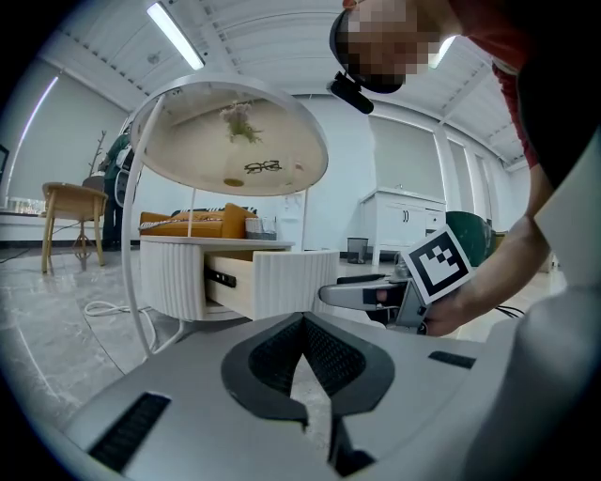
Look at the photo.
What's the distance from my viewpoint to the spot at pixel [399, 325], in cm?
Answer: Its depth is about 12.5 centimeters.
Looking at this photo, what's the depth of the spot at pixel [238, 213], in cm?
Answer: Roughly 137.3 centimeters.
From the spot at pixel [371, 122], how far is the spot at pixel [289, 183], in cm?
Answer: Close to 248.5 centimeters.
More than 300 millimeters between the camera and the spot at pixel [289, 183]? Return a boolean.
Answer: True
